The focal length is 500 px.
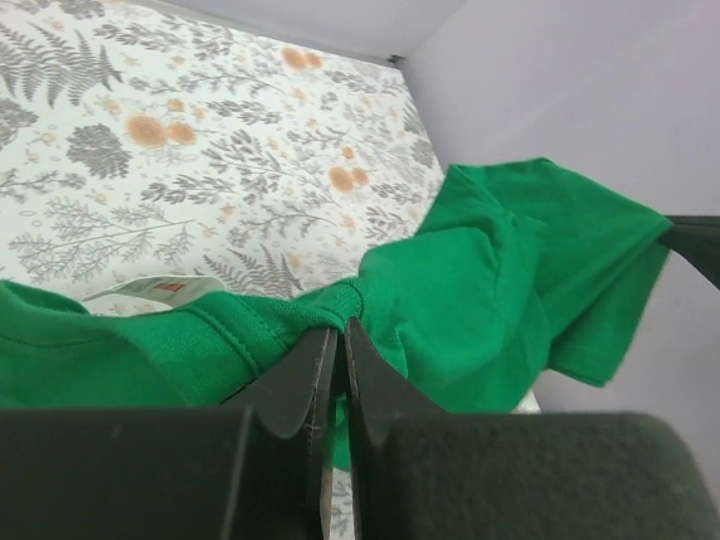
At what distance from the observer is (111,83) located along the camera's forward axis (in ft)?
1.68

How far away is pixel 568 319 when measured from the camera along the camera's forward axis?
343mm

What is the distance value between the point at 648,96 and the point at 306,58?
0.48 meters

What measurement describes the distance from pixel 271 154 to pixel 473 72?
1.381 feet

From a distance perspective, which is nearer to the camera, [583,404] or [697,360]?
[697,360]

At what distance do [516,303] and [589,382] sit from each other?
114 mm

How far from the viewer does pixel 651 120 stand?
0.66m

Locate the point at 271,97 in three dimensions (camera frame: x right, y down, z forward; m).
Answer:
(-0.120, -0.232, 0.658)

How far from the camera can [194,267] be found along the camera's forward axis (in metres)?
0.49

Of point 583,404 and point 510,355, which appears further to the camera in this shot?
point 583,404

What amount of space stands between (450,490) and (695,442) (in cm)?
80.6

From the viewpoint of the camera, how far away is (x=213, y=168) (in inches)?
21.76

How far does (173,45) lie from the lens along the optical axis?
0.58 m

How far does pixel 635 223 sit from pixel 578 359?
102mm

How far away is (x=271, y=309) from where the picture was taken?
13.7 cm

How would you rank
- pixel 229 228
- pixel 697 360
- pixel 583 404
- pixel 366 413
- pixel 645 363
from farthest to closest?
1. pixel 583 404
2. pixel 645 363
3. pixel 697 360
4. pixel 229 228
5. pixel 366 413

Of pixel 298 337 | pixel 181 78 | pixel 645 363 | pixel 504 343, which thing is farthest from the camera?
pixel 645 363

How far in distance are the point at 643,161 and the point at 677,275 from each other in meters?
0.16

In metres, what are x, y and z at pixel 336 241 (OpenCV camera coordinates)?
(-0.030, -0.037, 0.631)

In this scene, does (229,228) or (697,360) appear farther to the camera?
(697,360)

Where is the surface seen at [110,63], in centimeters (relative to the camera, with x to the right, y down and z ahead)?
(-27.0, -22.3, 51.9)

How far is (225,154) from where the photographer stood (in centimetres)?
57.2

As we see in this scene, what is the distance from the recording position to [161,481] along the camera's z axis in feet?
0.10
